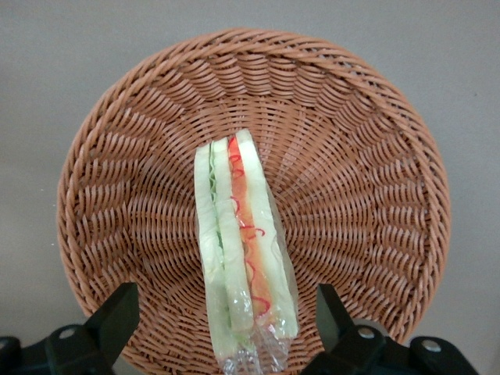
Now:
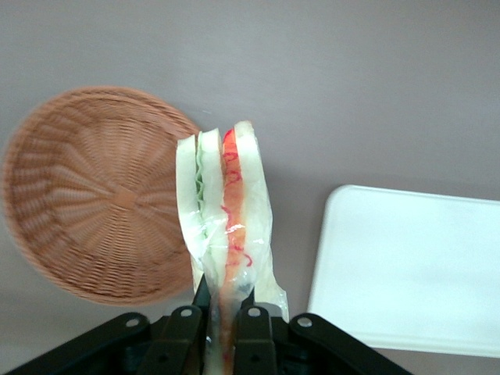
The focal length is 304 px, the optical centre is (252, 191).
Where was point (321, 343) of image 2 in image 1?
on the gripper
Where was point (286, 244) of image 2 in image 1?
[472, 327]
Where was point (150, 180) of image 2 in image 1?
[295, 202]
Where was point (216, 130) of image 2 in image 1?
moved
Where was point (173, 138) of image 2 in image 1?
[348, 141]
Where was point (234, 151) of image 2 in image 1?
moved
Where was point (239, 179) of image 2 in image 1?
moved
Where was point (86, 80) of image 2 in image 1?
[220, 29]
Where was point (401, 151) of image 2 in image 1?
out of view
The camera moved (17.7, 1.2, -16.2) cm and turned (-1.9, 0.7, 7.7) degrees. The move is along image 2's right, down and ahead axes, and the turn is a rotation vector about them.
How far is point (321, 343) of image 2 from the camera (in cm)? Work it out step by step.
In image 1: it moves with the camera, so can't triangulate
Estimated depth ≈ 9.7 cm
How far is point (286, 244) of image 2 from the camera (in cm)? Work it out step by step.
In image 1: (472, 327)
Lens distortion: small
Without the rotation = (472, 327) rotated by (1.9, -0.7, -7.7) degrees = (479, 284)
Parallax in x = 479 − 286 = 193 px
Pixels from centre = 479 − 252 = 227 px
Depth = (focal length × move right − pixels from centre × move ahead) / parallax = (304 × 17.7 − 227 × (-16.2)) / 193 = (5380.8 − (-3677.4)) / 193 = 9058.2 / 193 = 46.9 cm
